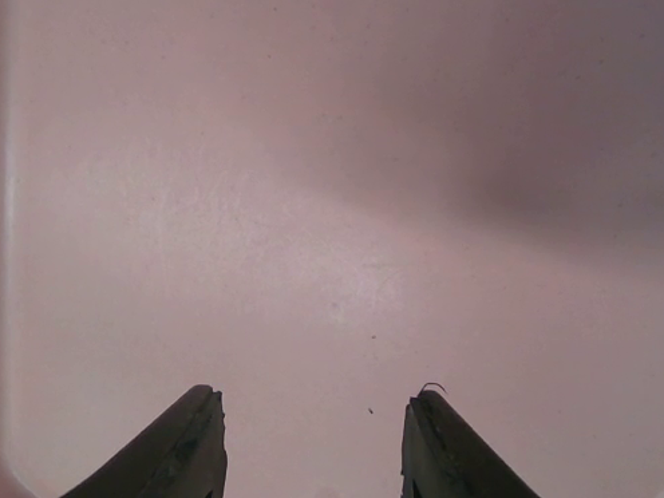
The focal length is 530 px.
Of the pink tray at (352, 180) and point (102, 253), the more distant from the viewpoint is point (102, 253).
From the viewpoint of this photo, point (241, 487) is 0.184 m away.
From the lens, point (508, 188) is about 0.121 m away.
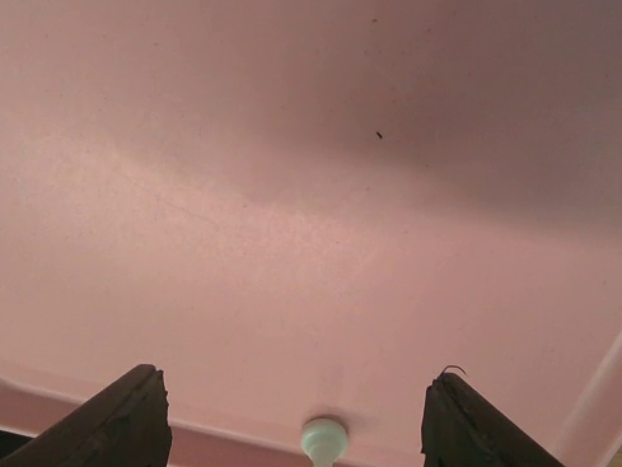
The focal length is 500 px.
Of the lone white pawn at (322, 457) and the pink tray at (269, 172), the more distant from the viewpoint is the lone white pawn.
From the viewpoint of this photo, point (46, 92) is 0.123 m away.
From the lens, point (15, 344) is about 0.163 m away.
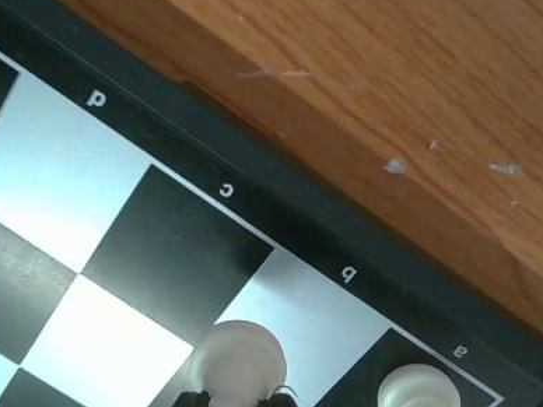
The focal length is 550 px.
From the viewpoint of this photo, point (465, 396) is 0.127 m away.
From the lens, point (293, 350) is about 0.125 m away.
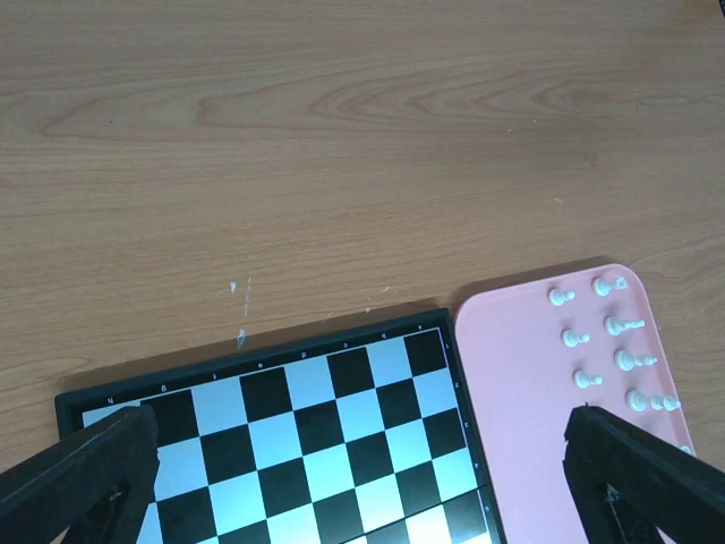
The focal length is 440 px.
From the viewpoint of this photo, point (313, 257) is 0.353 m away.
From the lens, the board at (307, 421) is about 0.311 m away.
